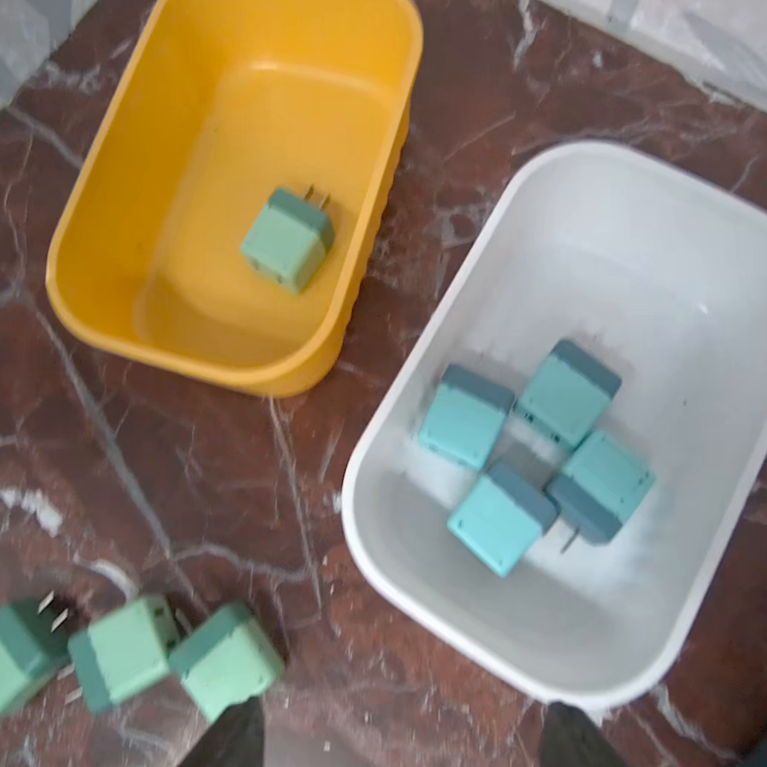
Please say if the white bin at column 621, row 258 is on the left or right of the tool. right
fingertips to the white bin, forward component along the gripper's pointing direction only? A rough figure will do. 26 cm
